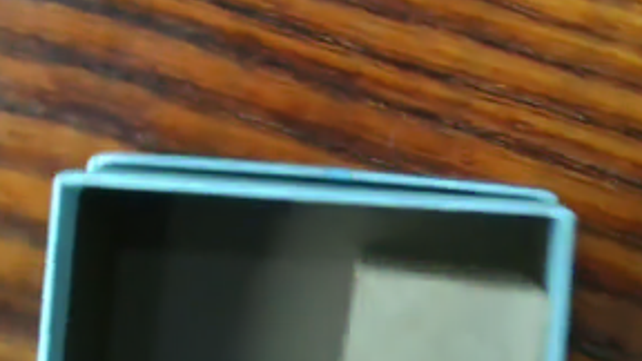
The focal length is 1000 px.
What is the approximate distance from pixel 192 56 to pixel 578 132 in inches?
5.52

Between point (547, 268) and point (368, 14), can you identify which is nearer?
point (547, 268)

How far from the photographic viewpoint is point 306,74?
36.0cm

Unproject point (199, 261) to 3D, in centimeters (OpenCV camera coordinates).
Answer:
(-4.2, 2.8, 36.0)

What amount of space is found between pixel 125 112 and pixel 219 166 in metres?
0.056

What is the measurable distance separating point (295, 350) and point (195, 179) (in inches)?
3.60

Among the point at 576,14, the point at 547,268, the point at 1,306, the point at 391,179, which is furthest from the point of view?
the point at 1,306

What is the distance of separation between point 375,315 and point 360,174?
0.171 ft

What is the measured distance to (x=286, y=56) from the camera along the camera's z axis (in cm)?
36.0

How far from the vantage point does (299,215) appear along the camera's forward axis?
1.169ft

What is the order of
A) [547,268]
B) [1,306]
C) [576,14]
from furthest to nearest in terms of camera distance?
[1,306] → [576,14] → [547,268]

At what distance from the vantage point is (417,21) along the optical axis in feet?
1.166

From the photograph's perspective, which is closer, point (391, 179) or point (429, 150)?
point (391, 179)

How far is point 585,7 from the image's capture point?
0.350m

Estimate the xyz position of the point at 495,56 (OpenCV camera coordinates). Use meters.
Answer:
(0.062, -0.044, 0.354)

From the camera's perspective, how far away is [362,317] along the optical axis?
0.296 metres

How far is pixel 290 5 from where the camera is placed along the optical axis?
0.359 meters

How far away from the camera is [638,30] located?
0.349m

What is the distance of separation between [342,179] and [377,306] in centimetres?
5.1

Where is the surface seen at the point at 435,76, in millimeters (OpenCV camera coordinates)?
(41, -37, 356)

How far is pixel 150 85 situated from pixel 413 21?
0.096 m

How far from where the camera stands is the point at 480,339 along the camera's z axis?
0.295m
